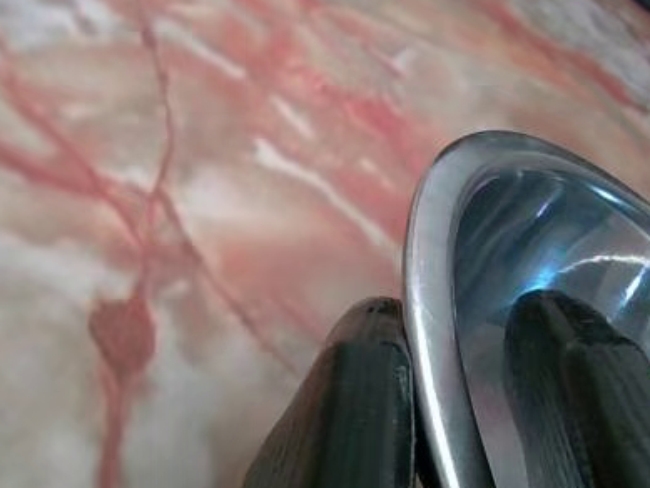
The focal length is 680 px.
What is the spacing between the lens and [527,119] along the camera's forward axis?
0.359 metres

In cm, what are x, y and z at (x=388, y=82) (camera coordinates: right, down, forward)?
(2.9, -7.3, 31.0)

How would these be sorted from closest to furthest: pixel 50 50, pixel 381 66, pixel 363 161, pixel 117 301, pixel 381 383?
pixel 381 383 → pixel 117 301 → pixel 50 50 → pixel 363 161 → pixel 381 66

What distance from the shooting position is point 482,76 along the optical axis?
37.2 cm

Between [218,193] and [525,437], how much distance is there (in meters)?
0.143

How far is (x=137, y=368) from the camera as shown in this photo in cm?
15.5

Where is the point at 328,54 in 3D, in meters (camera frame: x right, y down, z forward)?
(0.002, -0.083, 0.302)

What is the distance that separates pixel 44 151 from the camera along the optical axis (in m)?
0.191

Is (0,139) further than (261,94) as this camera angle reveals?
No

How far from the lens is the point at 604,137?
40.2 centimetres

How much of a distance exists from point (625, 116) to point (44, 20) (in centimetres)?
37.1

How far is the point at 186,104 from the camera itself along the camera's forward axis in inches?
9.14

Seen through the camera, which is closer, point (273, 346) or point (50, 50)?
point (273, 346)

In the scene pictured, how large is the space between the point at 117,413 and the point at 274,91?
15.1 cm

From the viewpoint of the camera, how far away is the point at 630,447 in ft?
0.198

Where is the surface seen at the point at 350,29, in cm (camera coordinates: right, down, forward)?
(1.3, -10.3, 33.0)

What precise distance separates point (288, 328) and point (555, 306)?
0.105 metres

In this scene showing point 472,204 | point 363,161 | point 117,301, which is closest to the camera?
point 472,204

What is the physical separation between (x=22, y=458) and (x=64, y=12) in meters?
0.159

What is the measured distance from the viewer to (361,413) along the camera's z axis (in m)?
0.066

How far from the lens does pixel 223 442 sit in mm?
151

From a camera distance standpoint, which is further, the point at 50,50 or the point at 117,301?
the point at 50,50

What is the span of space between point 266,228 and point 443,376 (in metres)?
0.131
